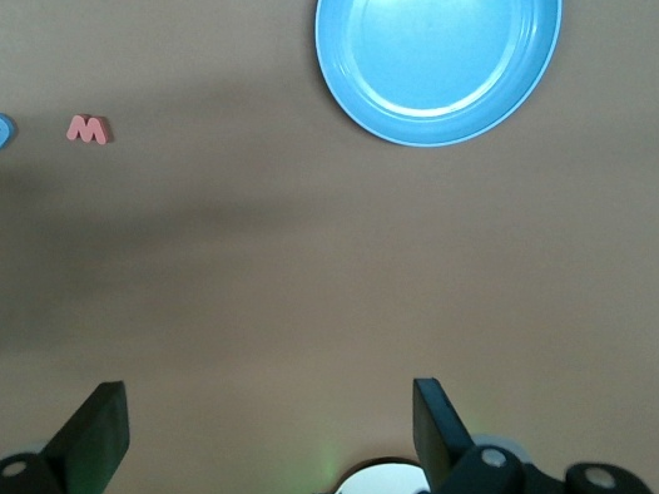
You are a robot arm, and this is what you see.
What would it take, sideways and vertically, for the arm to point at the blue plate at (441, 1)?
Right by 5.0 inches; up by 8.0 inches
how much further does the gripper need to advance to be level with the blue plate
10.1 inches
